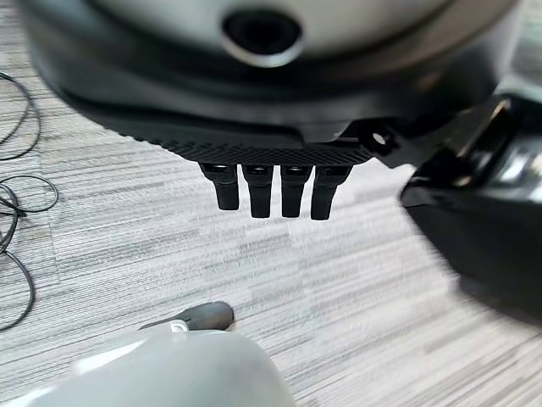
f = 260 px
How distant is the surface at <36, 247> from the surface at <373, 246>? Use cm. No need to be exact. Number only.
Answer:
72
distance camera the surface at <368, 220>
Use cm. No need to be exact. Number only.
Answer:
66
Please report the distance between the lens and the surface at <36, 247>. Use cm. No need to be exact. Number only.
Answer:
49
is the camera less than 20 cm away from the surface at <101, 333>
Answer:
No
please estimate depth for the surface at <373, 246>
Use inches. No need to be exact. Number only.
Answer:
26
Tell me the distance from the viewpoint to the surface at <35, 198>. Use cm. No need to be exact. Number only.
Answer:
50
